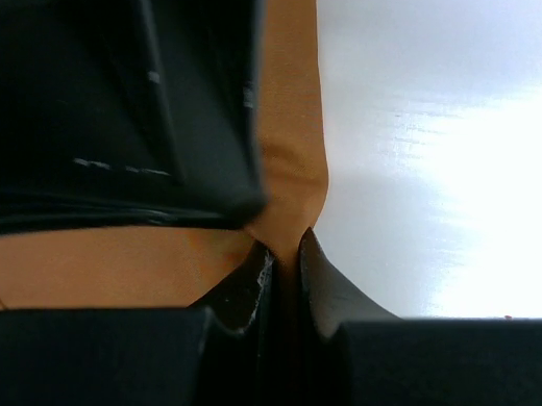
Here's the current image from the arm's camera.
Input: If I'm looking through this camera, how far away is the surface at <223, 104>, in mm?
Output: 92 mm
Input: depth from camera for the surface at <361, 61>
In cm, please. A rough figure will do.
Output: 15 cm
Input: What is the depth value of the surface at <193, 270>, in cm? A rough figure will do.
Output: 17 cm
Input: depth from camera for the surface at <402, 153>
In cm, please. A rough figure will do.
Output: 14 cm
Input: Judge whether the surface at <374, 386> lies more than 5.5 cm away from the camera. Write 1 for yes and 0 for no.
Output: 0
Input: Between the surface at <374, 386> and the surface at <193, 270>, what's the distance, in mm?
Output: 146 mm
